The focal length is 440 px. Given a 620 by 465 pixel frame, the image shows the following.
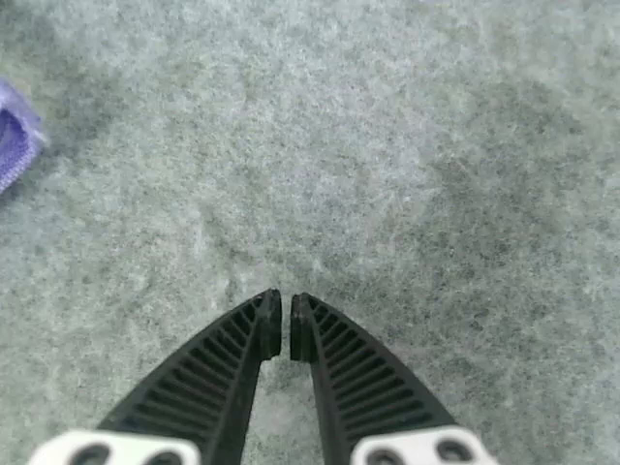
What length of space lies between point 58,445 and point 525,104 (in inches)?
6.52

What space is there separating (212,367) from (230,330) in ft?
0.05

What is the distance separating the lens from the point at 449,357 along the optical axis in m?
0.14

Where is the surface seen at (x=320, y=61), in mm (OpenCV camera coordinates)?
(0, -61, 155)

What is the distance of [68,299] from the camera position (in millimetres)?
137

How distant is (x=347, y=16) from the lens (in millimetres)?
159

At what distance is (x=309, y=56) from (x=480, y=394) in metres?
0.13

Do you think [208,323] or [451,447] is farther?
[208,323]

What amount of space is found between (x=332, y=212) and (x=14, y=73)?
4.64 inches

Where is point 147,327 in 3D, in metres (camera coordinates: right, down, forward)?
(-0.054, 0.030, 0.137)

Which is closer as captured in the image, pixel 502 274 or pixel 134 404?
pixel 134 404

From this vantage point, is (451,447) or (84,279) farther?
(84,279)

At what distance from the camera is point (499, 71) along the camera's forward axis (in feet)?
0.52

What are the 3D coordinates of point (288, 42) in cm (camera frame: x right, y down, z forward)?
(-1.1, -6.8, 15.6)

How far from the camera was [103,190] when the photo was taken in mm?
143

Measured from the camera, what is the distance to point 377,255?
0.14 m

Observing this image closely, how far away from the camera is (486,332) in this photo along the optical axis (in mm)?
143

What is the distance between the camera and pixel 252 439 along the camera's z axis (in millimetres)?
133

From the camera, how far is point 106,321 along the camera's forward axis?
0.448 ft

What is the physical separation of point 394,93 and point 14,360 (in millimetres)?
151
